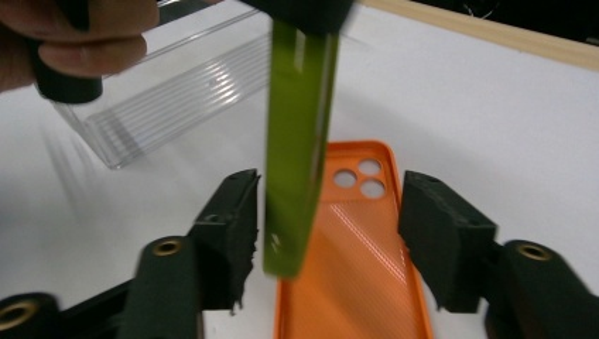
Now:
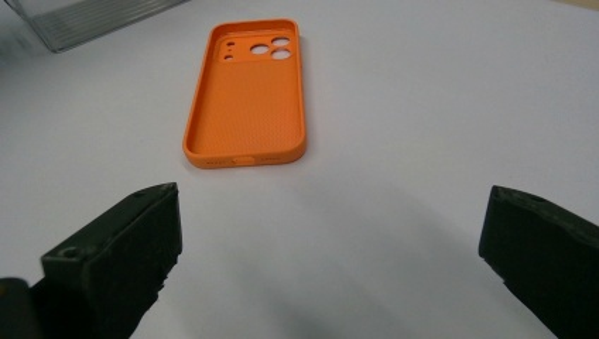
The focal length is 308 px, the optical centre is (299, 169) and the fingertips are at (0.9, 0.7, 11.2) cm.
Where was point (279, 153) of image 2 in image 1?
out of view
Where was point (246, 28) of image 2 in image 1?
[328, 149]
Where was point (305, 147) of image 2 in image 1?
out of view
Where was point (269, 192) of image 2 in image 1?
out of view
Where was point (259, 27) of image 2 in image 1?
[343, 148]
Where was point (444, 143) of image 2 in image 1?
out of view
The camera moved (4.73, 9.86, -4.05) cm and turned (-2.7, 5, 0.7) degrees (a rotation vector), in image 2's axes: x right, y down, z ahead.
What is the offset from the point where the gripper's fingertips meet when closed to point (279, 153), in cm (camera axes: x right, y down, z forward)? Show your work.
Same point in image 1: out of view, so can't triangulate
Depth by eye ~ 17.7 cm
Right of the camera = (x - centre x) * depth / focal length = (279 - 299) * 17.7 / 308 = -1.1 cm
Down from the camera = (y - centre y) * depth / focal length = (153 - 169) * 17.7 / 308 = -0.9 cm
Offset = (right, down, depth) - fingertips = (-1.1, -0.9, 17.7) - (0.9, 0.7, 11.2) = (-2.0, -1.6, 6.5) cm
Would closing now pinch that exact spot? no
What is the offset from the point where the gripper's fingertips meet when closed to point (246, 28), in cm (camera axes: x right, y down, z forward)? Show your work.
Same point in image 1: (328, 149)
Lens distortion: small
Without the rotation = (328, 149) rotated by (2.7, -5, -0.7) degrees = (301, 134)
Parallax in y = 134 - 28 = 106 px
Pixels from centre = 134 - 169 = -35 px
Depth = (focal length * move down - pixels from centre * move ahead) / parallax = (308 * 9.86 - (-35) * (-4.05)) / 106 = (3036.88 - 141.75) / 106 = 2895.13 / 106 = 27.3 cm
Right of the camera = (x - centre x) * depth / focal length = (246 - 299) * 27.3 / 308 = -4.7 cm
Down from the camera = (y - centre y) * depth / focal length = (28 - 169) * 27.3 / 308 = -12.5 cm
Offset = (right, down, depth) - fingertips = (-4.7, -12.5, 27.3) - (0.9, 0.7, 11.2) = (-5.6, -13.2, 16.1) cm
Would closing now pinch that exact spot? no
